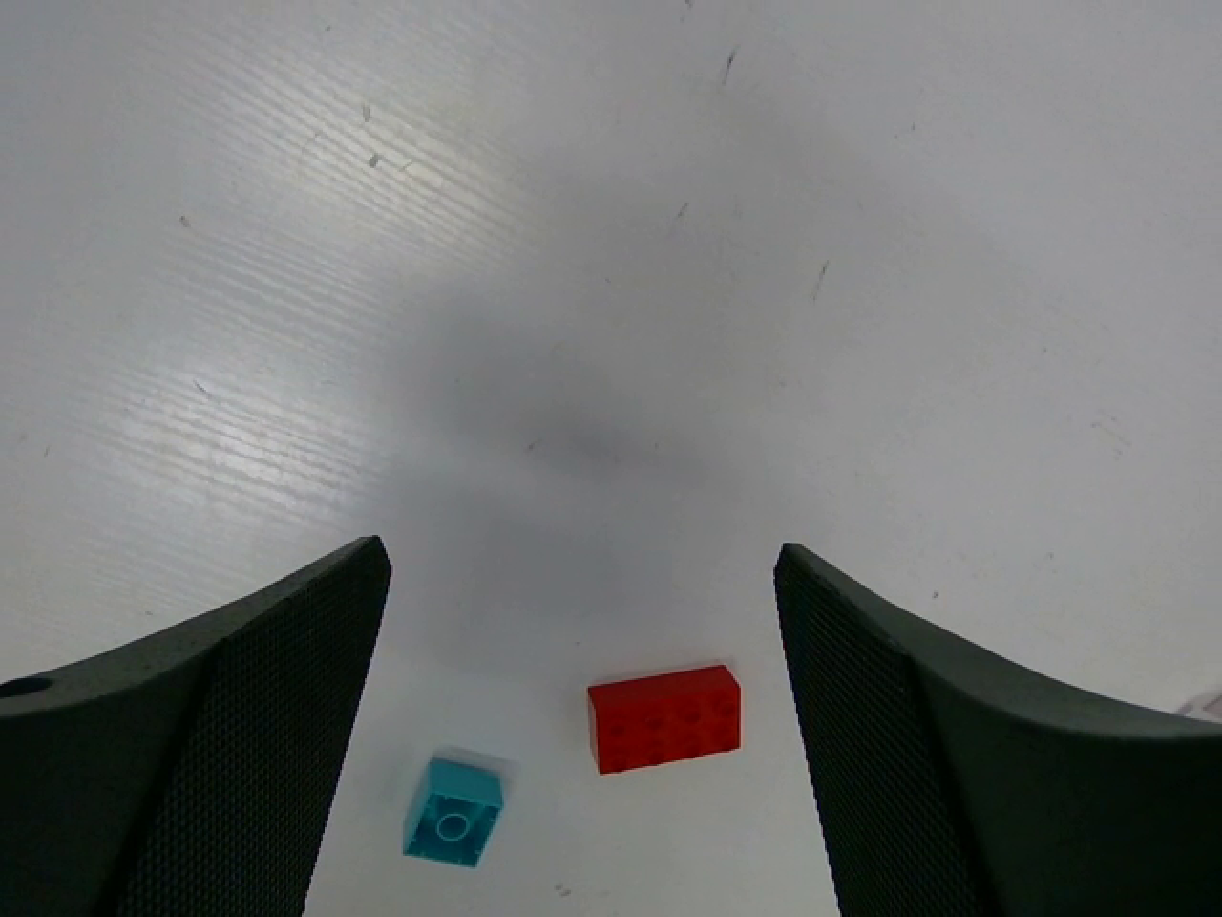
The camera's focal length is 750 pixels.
camera depth of the red lego at (680, 715) = 31 cm
the red lego at (680, 715) longest dimension = 6 cm
the red lego at (680, 715) width, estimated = 4 cm
